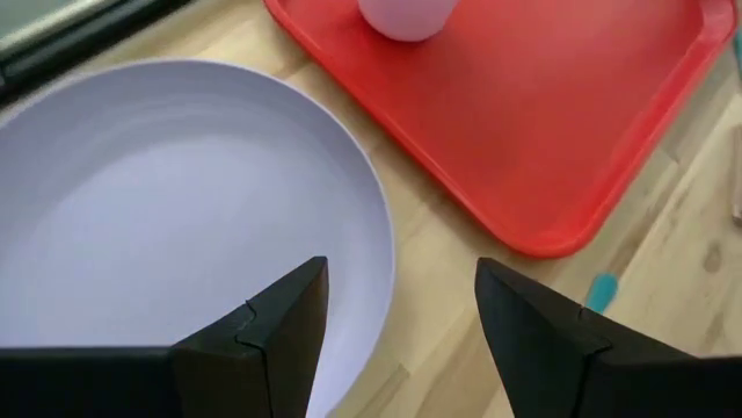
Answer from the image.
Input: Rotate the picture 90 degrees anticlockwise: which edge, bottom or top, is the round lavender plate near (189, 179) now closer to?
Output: bottom
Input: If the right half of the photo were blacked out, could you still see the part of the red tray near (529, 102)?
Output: no
